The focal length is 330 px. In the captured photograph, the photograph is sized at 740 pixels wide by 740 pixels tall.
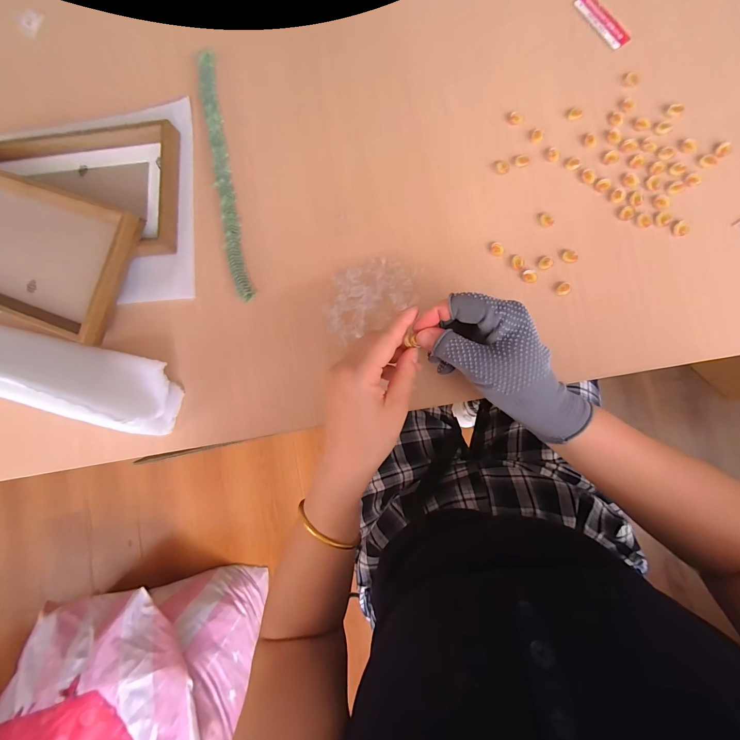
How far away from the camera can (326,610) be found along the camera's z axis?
0.326m

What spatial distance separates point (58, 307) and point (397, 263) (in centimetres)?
37.3

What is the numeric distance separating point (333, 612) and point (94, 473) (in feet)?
3.984

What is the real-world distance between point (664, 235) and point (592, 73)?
0.184 m

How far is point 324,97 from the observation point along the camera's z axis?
379 mm

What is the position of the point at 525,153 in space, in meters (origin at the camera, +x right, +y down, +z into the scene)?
(0.161, -0.225, 0.341)

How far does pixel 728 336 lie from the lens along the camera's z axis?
11.91 inches

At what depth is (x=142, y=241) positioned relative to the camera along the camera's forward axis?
0.359 meters

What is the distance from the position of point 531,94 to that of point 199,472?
123.4cm

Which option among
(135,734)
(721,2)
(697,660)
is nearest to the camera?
(697,660)

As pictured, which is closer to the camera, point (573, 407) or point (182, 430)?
point (573, 407)

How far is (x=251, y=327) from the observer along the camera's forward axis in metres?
0.368

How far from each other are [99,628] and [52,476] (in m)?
0.610

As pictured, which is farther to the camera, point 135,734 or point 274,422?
point 135,734

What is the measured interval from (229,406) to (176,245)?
0.634 feet

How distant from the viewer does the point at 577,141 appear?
337 mm

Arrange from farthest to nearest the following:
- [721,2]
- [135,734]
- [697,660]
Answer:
[135,734], [721,2], [697,660]

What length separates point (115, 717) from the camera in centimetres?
71.5

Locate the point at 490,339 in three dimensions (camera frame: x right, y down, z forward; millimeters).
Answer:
(94, -24, 258)

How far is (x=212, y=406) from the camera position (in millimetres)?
368

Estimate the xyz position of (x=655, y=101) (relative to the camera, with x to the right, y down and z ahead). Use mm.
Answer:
(288, -271, 333)

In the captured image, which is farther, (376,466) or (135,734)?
(135,734)

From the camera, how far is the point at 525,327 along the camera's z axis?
24.5 centimetres
